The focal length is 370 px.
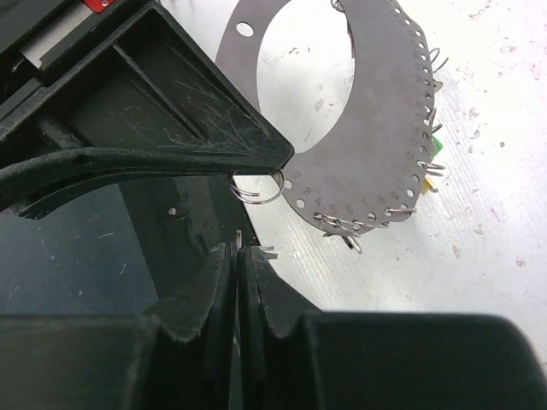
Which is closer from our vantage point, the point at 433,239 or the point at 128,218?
the point at 433,239

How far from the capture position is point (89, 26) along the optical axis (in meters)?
0.126

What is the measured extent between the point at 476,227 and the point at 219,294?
0.929 ft

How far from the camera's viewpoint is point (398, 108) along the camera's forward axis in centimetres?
19.6

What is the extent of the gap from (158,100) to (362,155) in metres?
0.096

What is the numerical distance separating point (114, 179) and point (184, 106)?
0.048 metres

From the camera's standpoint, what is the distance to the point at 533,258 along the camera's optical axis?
300 millimetres

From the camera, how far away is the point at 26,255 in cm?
46.9

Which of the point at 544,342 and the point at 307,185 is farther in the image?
the point at 544,342

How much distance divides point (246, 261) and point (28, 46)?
0.349 ft

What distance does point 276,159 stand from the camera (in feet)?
0.495

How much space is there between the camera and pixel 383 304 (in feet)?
1.090

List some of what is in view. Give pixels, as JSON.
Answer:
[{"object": "hoop", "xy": [385, 112]}]

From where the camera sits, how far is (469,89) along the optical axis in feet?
1.038

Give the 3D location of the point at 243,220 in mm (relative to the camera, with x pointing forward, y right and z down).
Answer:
(374, -31, 16)

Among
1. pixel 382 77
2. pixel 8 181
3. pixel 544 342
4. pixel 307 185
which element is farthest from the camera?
pixel 544 342

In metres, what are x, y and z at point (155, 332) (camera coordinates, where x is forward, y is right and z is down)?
(0.038, -0.012, 0.013)

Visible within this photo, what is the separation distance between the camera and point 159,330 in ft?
0.125
